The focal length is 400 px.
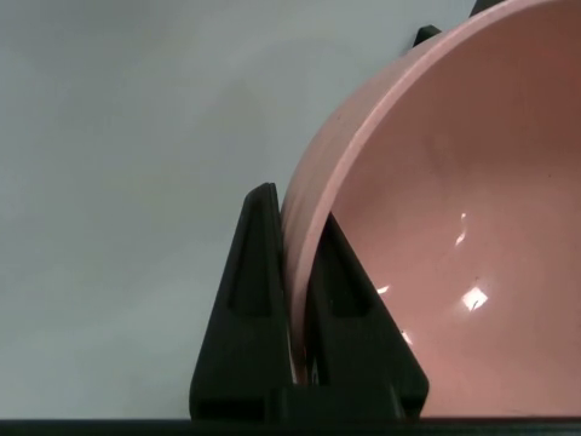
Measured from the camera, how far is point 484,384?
0.569 ft

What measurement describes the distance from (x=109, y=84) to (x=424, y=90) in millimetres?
114

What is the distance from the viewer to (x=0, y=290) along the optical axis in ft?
0.608

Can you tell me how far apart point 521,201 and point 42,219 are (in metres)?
0.208

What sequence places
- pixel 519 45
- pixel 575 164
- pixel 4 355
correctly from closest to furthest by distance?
pixel 519 45, pixel 575 164, pixel 4 355

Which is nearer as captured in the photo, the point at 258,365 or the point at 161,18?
the point at 258,365

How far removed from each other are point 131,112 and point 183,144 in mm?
32

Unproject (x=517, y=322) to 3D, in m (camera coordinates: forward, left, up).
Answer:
(0.180, -0.098, -0.046)

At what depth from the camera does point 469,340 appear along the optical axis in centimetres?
18.0

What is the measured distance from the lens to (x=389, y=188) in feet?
0.508

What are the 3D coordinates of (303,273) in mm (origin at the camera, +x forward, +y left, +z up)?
(86, -3, -12)

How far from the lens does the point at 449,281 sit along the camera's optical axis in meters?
0.180

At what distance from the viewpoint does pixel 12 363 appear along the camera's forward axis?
22.8cm

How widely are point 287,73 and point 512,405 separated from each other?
17.5 cm

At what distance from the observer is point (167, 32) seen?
0.146m

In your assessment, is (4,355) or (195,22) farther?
(4,355)

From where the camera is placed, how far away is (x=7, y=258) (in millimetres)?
175
